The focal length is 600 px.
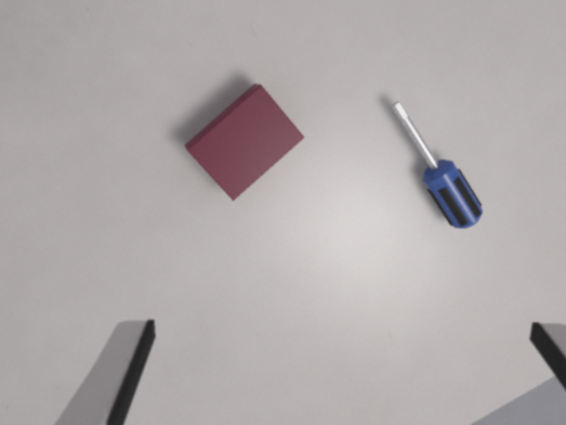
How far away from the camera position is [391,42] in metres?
0.351

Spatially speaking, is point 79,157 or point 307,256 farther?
point 307,256

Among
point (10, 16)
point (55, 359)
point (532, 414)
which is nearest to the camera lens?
point (10, 16)

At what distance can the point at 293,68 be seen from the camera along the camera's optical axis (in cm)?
34.3

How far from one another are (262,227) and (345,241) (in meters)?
0.054

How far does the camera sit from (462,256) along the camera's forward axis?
394mm

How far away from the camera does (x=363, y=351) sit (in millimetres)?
394

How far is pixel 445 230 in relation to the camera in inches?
15.22

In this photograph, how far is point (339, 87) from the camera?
35.1 cm

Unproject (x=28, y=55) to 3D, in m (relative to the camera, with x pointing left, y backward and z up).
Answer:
(0.132, -0.312, 0.081)

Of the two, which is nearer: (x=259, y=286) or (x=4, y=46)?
(x=4, y=46)

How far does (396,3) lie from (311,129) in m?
0.088

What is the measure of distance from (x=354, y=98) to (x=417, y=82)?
1.59 inches

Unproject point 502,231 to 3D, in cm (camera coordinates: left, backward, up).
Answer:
(-14.5, -39.6, -1.2)

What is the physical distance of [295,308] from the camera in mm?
377

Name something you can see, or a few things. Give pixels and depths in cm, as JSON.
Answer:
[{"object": "block", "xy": [244, 141], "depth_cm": 32.3}, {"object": "screwdriver", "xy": [444, 181], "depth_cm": 35.5}]

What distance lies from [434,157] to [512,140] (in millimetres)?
62

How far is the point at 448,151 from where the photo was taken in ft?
1.229
